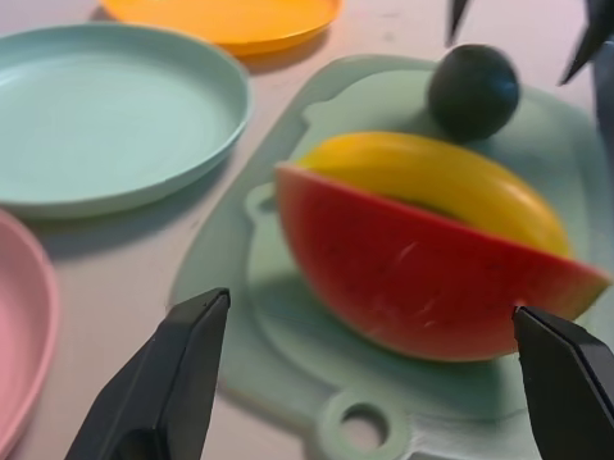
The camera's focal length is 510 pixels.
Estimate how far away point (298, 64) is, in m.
0.374
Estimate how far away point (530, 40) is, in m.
0.449
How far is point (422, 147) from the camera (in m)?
0.259
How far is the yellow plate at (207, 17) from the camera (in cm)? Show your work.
True span ~ 17.1 cm
Edges: (116, 17), (335, 17)
Span in the image = 335 - 116 = 219 px
Distance = focal length * true span / span in the image = 510 * 17.1 / 219 = 39.8 cm
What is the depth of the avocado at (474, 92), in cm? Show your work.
True span ~ 5.7 cm
Edges: (441, 60), (505, 123)
Span in the image = sqrt((505 - 441)**2 + (123 - 60)**2) = 90 px
Distance = focal length * true span / span in the image = 510 * 5.7 / 90 = 32.3 cm
